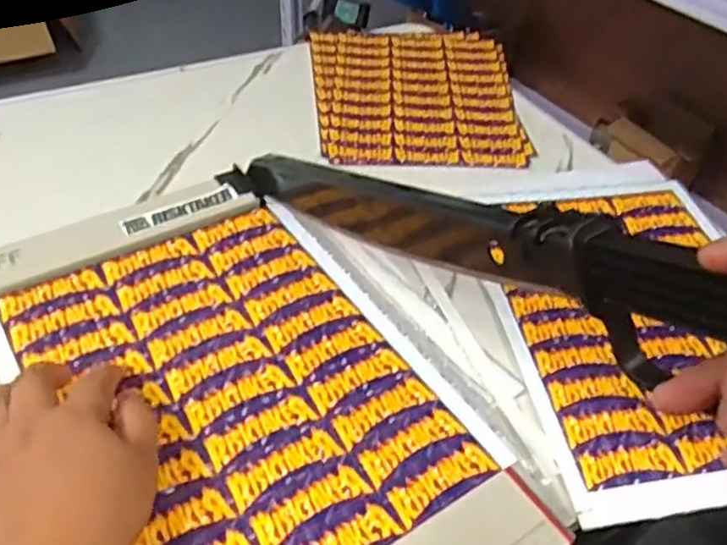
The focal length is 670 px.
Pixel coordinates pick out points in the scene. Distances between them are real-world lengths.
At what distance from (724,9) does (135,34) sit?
1.59 meters

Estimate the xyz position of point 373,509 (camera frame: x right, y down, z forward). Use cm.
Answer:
(0.5, 11.8, 33.3)

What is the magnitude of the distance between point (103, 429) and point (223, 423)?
66 mm

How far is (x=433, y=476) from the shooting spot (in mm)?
347

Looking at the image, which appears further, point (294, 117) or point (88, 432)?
point (294, 117)

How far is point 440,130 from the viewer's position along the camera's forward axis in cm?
64.5

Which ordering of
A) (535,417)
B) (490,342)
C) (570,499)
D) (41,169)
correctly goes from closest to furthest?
(570,499)
(535,417)
(490,342)
(41,169)

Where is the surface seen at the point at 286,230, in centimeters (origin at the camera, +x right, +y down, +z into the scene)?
(-5.4, -3.0, 48.0)

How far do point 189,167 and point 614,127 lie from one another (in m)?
0.88

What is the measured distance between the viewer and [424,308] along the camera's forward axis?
0.48 m

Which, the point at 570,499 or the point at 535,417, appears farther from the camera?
the point at 535,417

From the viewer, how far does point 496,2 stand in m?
1.43

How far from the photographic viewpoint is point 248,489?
341mm

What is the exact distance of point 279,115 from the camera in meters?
0.65

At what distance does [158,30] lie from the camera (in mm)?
1862

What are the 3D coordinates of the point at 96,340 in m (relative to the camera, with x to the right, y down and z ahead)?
(-0.158, 0.040, 0.405)

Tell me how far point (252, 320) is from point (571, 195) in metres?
0.31

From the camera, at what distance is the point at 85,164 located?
0.59 metres

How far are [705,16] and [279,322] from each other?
506 mm

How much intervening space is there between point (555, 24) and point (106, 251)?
3.731 feet

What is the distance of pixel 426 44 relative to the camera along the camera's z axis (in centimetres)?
76.9

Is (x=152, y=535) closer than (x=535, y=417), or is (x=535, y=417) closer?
(x=152, y=535)

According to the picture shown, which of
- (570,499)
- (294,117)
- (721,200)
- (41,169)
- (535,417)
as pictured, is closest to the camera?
(570,499)
